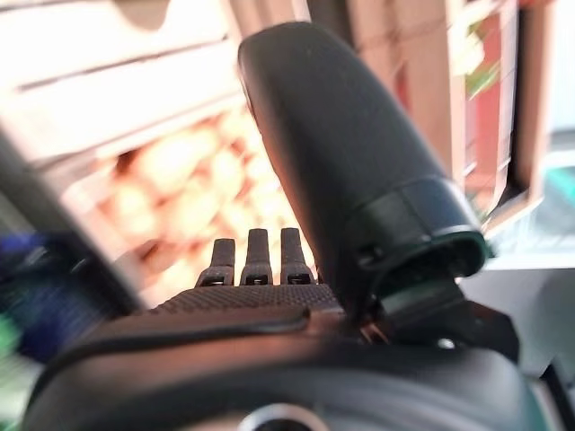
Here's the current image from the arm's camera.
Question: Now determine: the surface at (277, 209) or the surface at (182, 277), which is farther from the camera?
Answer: the surface at (277, 209)

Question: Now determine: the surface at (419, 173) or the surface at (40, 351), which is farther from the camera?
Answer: the surface at (40, 351)

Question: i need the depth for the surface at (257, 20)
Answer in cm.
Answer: 39.9 centimeters

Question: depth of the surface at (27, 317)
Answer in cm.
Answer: 41.7 centimeters

